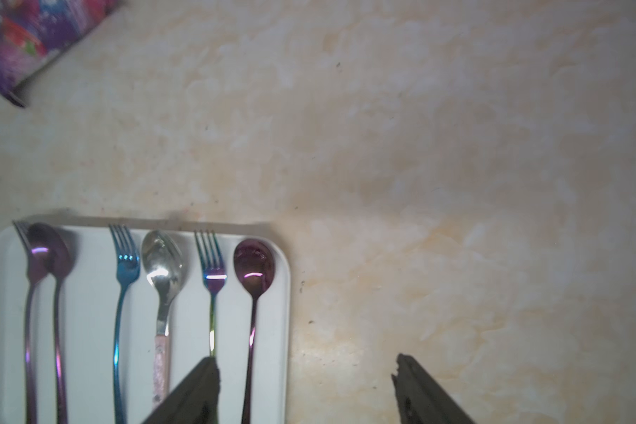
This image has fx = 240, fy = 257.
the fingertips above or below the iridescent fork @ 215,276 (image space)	below
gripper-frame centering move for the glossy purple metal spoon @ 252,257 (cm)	5.7 left and 3.3 down
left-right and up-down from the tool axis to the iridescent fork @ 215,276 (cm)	9.7 left and 5.8 down
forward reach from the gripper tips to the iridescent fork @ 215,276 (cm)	11.5
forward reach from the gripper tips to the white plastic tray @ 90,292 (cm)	11.9
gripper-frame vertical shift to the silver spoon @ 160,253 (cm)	3.6 down
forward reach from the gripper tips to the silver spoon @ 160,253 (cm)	11.6
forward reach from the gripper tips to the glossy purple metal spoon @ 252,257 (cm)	10.9
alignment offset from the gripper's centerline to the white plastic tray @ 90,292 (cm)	23.0 left and 8.2 down
